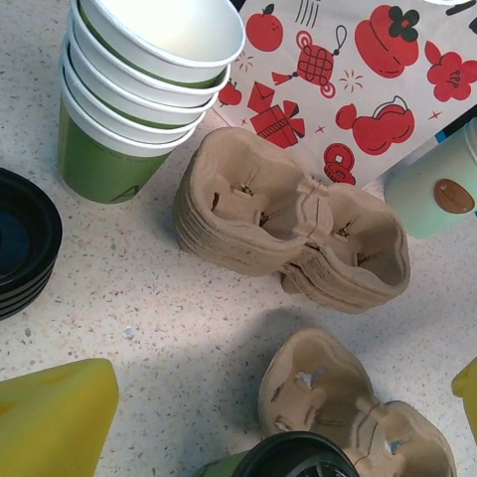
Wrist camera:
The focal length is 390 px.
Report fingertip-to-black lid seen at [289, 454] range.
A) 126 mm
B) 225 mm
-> A
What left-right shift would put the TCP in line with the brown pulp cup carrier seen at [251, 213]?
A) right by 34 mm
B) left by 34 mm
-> B
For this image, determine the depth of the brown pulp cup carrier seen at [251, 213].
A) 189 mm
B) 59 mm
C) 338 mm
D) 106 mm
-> C
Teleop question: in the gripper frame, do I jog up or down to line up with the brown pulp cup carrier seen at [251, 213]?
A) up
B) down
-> B
